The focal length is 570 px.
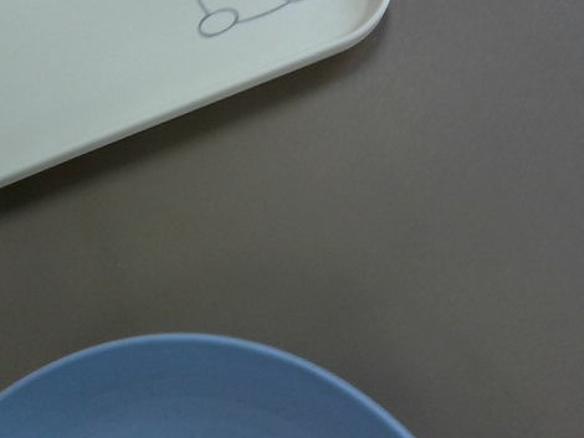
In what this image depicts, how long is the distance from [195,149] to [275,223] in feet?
0.164

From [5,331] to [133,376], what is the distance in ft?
0.229

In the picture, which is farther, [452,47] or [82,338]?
[452,47]

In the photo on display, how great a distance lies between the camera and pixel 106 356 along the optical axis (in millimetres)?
203

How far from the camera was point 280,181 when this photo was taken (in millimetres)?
245

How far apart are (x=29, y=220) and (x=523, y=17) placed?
0.772 ft

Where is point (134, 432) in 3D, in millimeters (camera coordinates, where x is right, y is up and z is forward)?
(-60, -81, 215)

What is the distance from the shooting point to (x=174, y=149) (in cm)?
25.3

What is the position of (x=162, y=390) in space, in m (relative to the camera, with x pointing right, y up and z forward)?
(-0.048, -0.064, 0.212)

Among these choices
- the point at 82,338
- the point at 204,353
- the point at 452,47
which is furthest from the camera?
the point at 452,47

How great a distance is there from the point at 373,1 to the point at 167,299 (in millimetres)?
159

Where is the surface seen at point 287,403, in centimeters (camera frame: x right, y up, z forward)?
(-0.2, -6.6, 20.6)

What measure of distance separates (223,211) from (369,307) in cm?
7.3

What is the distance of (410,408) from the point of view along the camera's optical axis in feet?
0.713

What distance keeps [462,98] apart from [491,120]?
1.5 centimetres

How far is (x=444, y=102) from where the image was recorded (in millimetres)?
249

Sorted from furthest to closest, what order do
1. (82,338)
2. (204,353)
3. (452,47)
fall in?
(452,47) > (82,338) > (204,353)

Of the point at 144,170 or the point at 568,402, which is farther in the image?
the point at 144,170

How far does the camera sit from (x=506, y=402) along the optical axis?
21.5 centimetres

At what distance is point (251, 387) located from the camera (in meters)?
0.207

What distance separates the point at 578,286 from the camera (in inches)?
8.84

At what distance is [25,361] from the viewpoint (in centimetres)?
23.3

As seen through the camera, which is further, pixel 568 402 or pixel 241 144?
pixel 241 144
